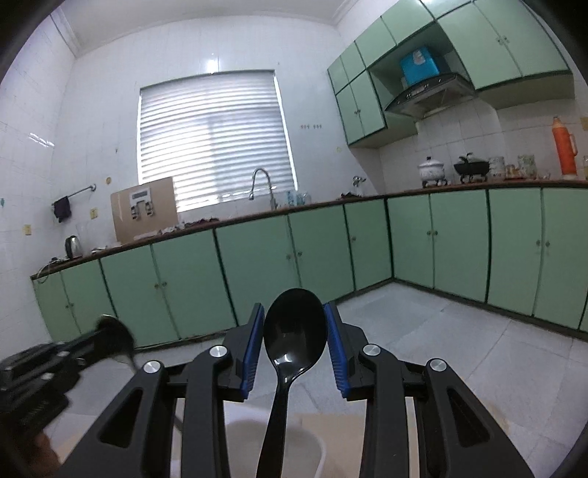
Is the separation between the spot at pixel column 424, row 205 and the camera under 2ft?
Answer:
No.
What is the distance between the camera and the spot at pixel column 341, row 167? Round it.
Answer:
The range from the camera to the spot at pixel column 341, row 167 is 7ft.
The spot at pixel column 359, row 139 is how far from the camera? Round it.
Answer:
The distance between the lens and the spot at pixel column 359, row 139 is 7ft.
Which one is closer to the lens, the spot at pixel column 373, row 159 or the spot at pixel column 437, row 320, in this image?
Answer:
Comparing the spot at pixel column 373, row 159 with the spot at pixel column 437, row 320, the nearer to the camera is the spot at pixel column 437, row 320.
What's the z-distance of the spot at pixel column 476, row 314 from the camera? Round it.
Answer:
Looking through the camera, the spot at pixel column 476, row 314 is about 3ft away.
